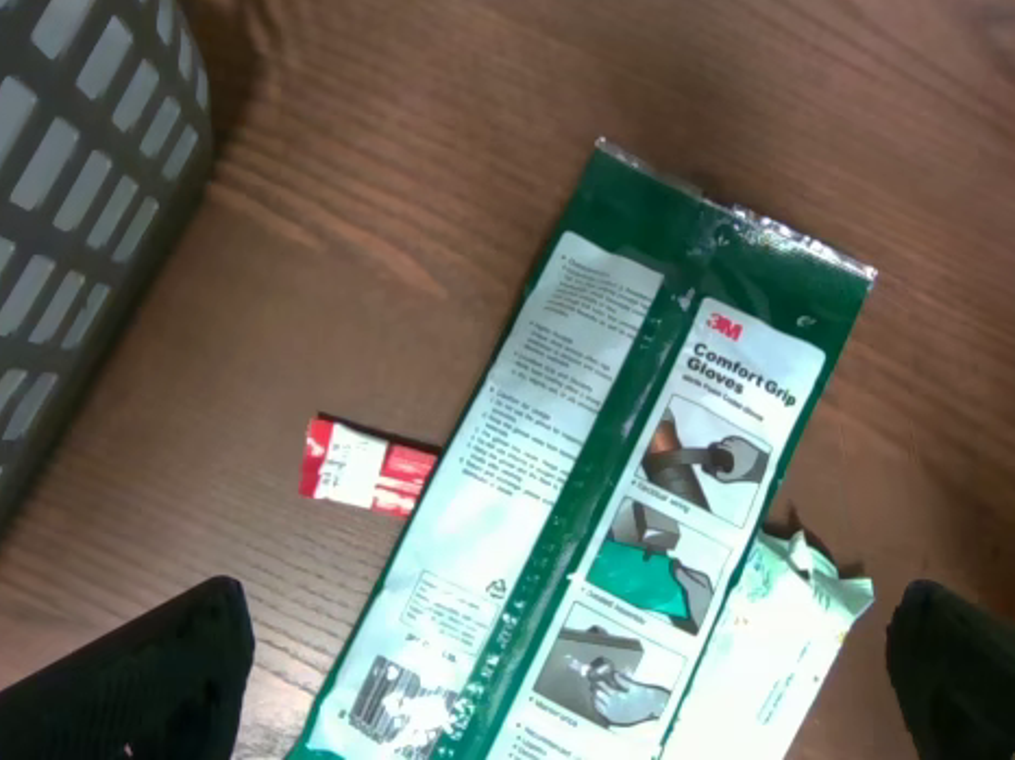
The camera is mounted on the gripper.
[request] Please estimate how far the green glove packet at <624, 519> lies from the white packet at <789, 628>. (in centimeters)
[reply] 8.3cm
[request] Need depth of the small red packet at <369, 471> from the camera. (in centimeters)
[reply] 30.4cm
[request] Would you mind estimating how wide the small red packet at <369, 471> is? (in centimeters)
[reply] 3.3cm
